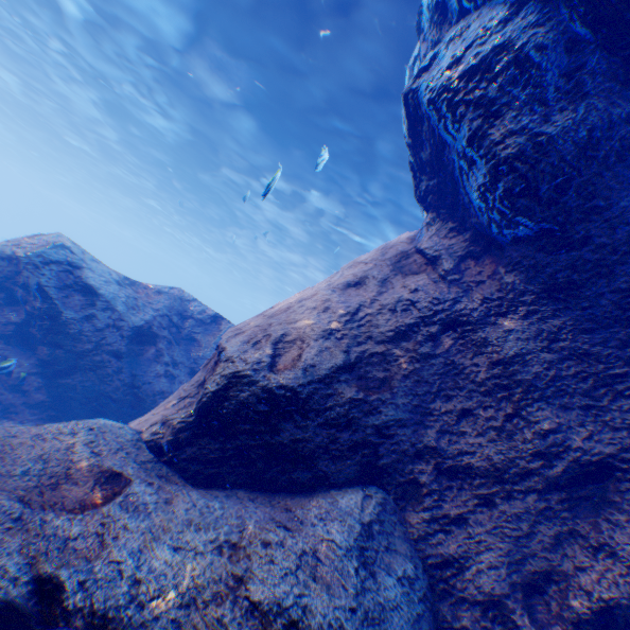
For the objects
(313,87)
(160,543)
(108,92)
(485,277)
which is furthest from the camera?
(108,92)

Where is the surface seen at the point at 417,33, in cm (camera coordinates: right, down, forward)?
(150, -411, 508)

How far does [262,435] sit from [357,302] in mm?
2049

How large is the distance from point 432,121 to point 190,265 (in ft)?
193

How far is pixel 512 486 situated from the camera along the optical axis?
11.5 feet

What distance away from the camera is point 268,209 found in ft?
65.7

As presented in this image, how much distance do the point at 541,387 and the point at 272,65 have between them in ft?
36.4

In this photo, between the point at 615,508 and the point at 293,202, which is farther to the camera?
the point at 293,202

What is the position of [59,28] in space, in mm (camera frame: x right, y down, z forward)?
(-10080, -11318, 13638)

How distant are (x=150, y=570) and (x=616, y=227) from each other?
209 inches

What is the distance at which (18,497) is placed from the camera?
2990 mm

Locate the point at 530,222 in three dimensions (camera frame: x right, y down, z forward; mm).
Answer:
(2292, -982, 3647)

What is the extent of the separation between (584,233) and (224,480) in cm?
473

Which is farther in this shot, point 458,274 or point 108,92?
point 108,92

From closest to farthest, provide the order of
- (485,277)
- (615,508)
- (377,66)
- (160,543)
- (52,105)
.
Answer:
(160,543), (615,508), (485,277), (377,66), (52,105)

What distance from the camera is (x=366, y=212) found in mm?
15152

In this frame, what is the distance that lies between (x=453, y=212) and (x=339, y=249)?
15.9m

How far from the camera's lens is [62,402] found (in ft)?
22.4

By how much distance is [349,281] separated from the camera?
16.5 feet

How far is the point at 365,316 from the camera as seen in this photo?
4.32 metres

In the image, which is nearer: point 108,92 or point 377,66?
point 377,66

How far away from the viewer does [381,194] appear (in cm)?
1342

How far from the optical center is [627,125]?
10.6 ft
